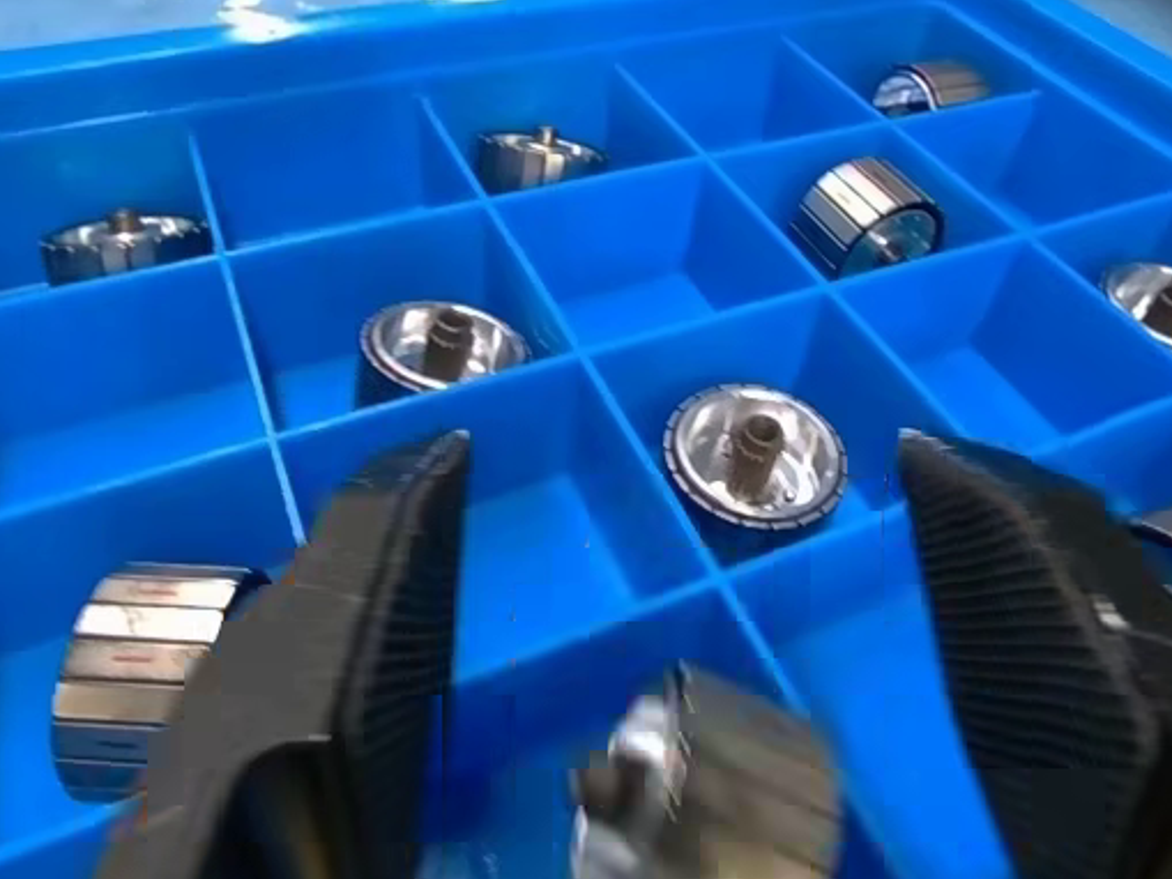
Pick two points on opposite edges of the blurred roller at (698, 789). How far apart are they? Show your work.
Physical size ≈ 2.8 cm
Endpoints: (576, 789), (836, 789)
Size in the image = 836 − 576 = 260 px
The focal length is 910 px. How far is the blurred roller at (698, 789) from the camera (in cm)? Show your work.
Distance = focal length × physical size / size in the image = 910 × 2.8 / 260 = 9.8 cm
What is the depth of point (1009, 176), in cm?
25.0
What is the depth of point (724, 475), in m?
0.159
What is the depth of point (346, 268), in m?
0.183
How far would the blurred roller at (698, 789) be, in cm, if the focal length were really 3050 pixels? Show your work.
Distance = focal length × physical size / size in the image = 3050 × 2.8 / 260 = 32.8 cm
